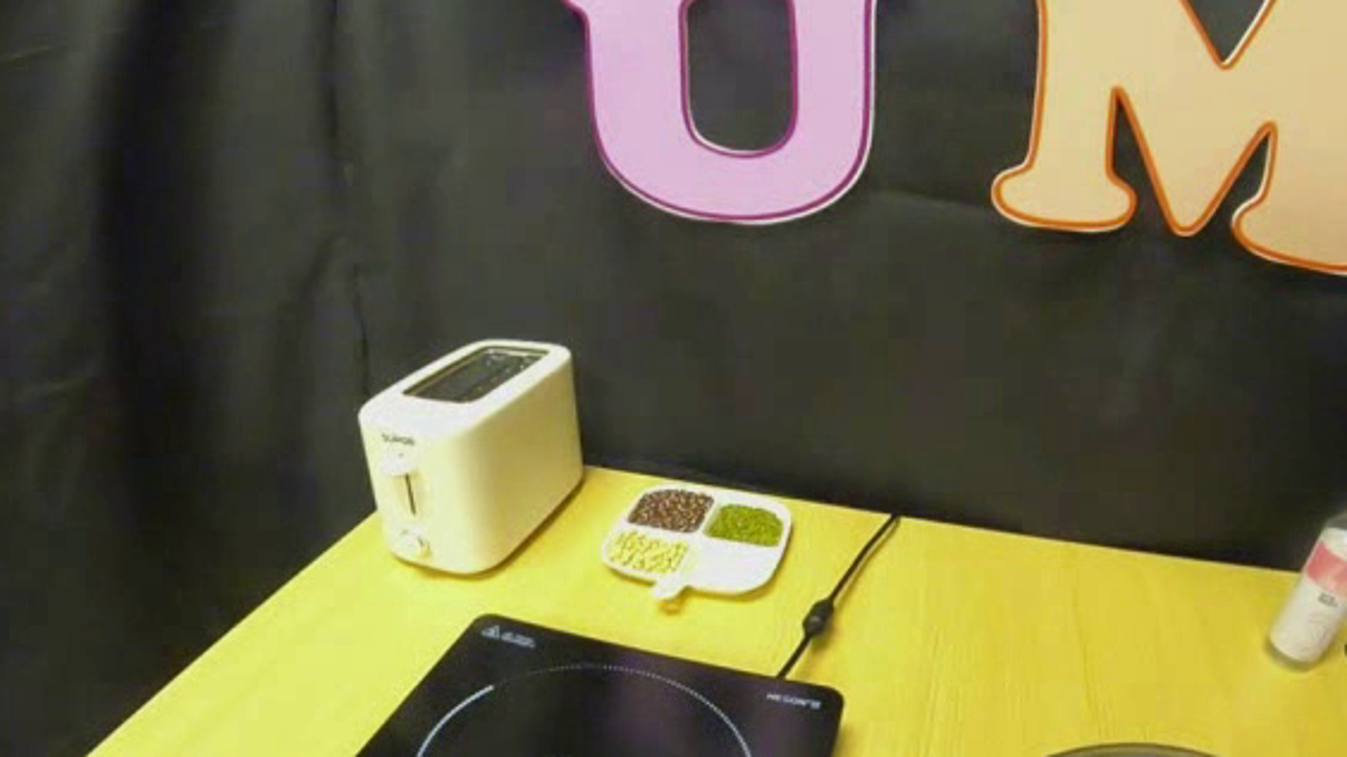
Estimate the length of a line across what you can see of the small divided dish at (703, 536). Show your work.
Physical size ≈ 15.7 cm
Edge pixels: (605, 540), (786, 540)
Apparent size = 786 - 605 = 181 px
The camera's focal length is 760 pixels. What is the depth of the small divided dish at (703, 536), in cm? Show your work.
Distance = focal length * physical size / apparent size = 760 * 15.7 / 181 = 65.9 cm
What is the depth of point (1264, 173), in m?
0.414
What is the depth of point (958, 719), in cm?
47.4
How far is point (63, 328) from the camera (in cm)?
50.3
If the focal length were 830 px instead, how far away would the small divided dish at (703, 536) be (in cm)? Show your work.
Distance = focal length * physical size / apparent size = 830 * 15.7 / 181 = 72.0 cm
